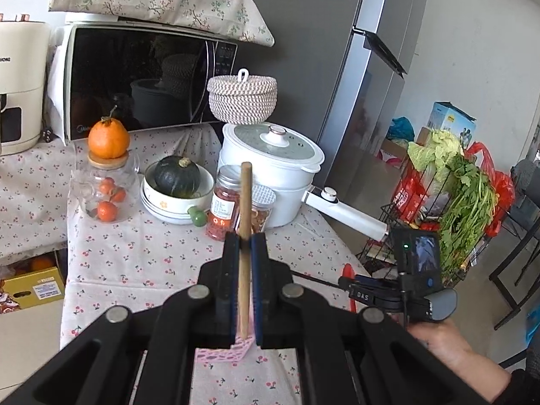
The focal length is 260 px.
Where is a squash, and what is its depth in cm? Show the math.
Position in the image: (176, 174)
Edge pixels: (153, 171), (200, 182)
Size in pixels = √((200 − 153)² + (182 − 171)²) = 48 px
Actual size ≈ 9.9 cm
Distance from the camera = focal length × actual size / size in pixels = 260 × 9.9 / 48 = 53.6 cm
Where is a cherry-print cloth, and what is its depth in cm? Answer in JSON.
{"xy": [150, 260], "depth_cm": 42.5}
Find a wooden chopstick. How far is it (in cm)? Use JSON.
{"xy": [245, 197], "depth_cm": 13.4}
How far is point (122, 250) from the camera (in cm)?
42.3
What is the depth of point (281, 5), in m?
0.741
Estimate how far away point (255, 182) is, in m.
0.514
